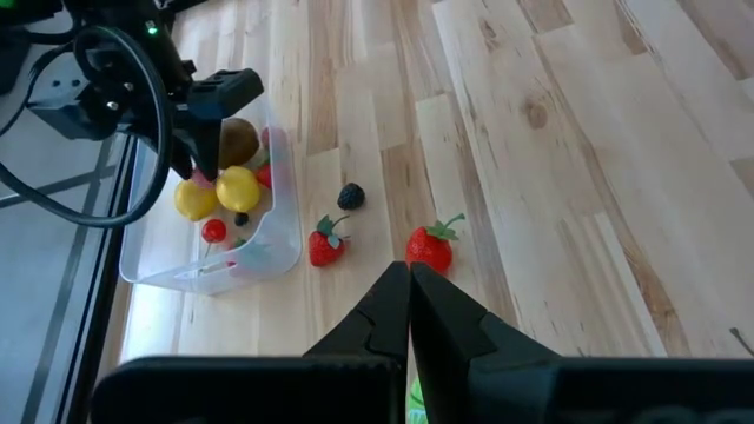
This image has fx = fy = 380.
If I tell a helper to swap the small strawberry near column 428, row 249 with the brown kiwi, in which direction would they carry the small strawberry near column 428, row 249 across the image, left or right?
left
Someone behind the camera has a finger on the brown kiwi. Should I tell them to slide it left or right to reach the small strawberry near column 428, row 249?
right
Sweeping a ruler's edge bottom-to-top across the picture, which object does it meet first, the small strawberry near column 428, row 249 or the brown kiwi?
the small strawberry
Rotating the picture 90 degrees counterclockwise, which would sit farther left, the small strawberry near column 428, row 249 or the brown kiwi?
the brown kiwi
